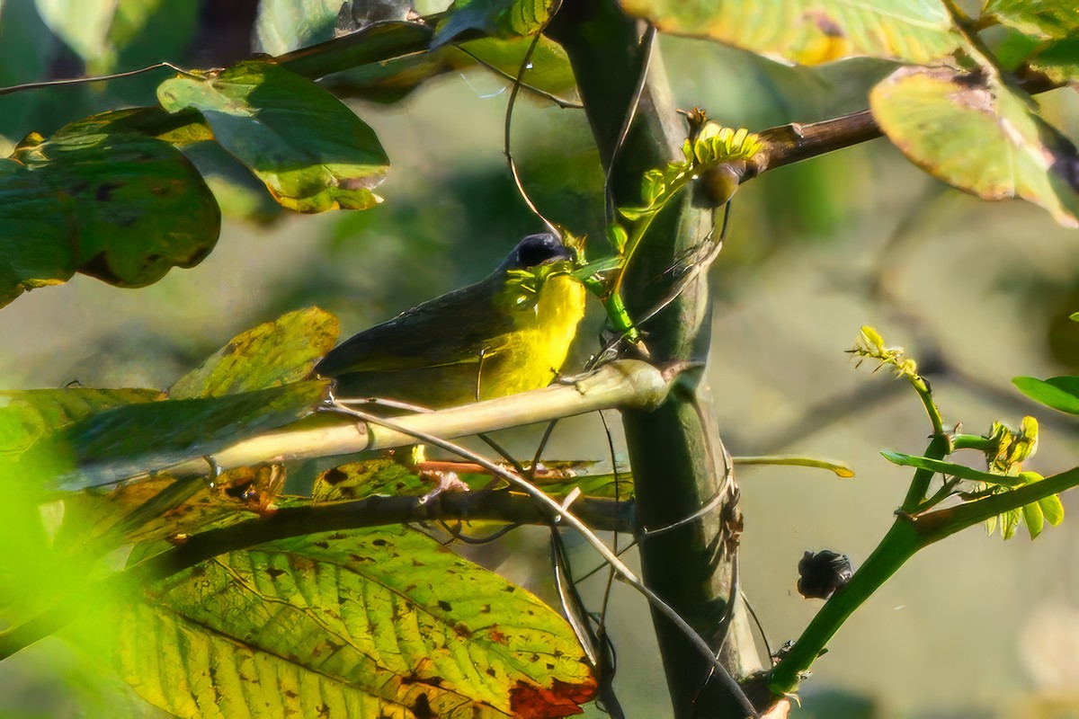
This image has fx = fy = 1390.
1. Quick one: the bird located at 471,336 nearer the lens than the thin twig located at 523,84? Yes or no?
no
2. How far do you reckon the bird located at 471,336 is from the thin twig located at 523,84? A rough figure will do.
The distance is about 15 centimetres.
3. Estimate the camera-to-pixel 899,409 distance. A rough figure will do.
I'd estimate 53 centimetres.
